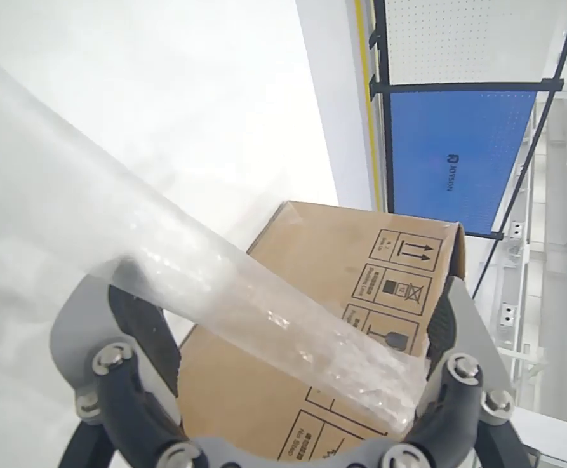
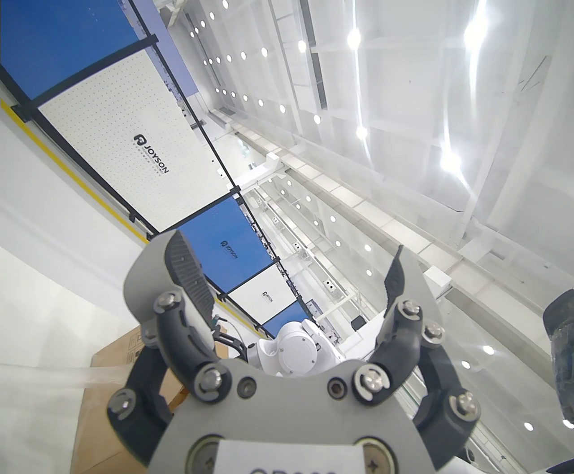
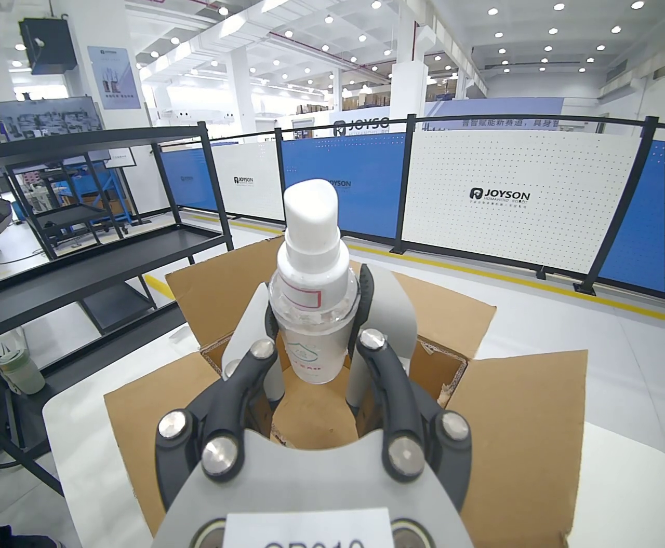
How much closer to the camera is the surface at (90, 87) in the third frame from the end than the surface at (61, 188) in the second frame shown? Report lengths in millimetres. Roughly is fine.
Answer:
1323mm
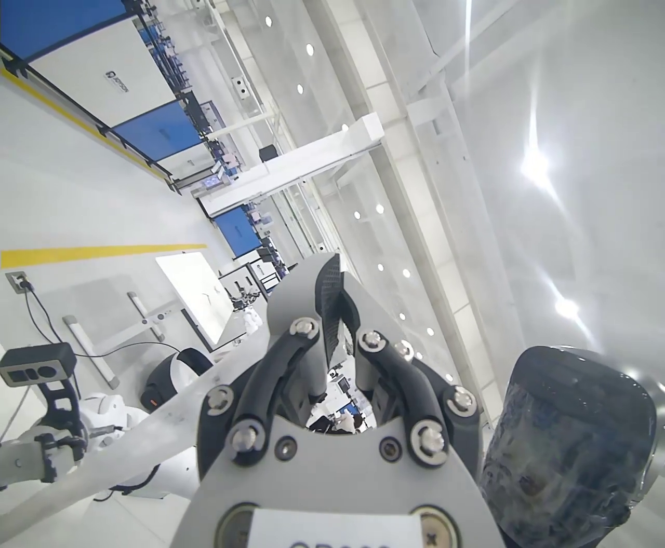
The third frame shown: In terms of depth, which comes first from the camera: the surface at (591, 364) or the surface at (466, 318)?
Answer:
The surface at (466, 318)
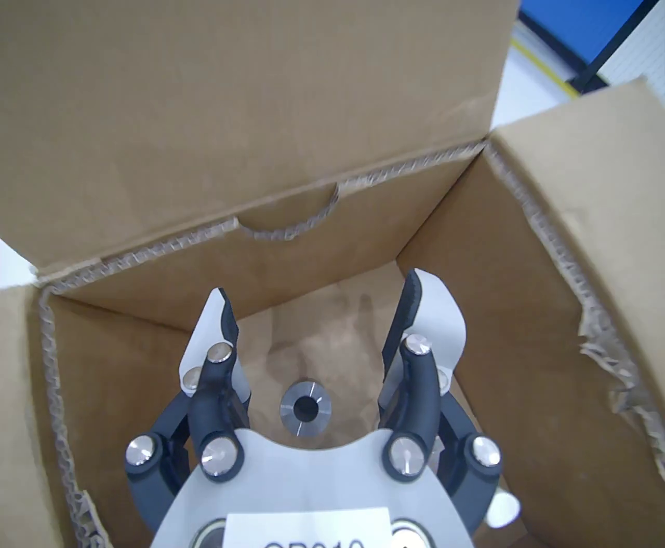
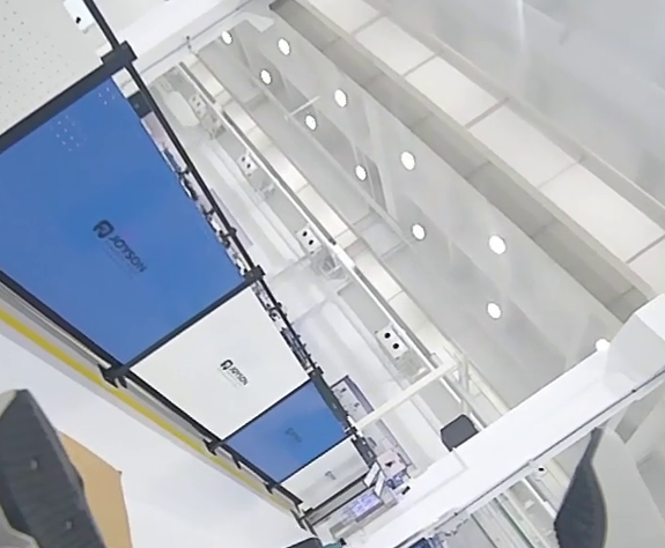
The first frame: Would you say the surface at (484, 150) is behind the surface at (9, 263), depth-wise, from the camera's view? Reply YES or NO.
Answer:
YES
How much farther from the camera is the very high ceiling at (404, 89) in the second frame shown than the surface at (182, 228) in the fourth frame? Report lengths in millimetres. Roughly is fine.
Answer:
3114mm
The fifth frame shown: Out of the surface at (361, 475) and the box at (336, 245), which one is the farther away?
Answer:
The box at (336, 245)
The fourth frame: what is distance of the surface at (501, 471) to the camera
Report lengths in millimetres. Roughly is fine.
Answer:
268mm
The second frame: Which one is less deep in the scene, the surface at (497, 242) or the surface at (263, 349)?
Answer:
The surface at (263, 349)
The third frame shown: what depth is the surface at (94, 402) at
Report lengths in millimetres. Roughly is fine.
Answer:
474mm
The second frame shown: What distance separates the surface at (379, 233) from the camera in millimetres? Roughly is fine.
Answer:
10127mm
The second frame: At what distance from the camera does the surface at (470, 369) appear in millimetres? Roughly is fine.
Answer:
8230mm
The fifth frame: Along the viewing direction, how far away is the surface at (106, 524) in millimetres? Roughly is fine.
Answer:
106mm
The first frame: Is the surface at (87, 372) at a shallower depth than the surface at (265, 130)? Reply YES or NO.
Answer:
YES
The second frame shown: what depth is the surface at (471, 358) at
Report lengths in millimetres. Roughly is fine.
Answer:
8133mm
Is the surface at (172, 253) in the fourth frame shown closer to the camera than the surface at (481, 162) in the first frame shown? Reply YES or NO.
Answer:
NO
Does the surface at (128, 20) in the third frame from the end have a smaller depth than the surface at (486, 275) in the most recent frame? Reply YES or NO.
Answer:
YES
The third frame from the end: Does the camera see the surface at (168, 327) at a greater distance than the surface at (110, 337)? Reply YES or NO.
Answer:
YES
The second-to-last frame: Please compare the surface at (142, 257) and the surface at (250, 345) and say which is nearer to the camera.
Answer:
The surface at (142, 257)
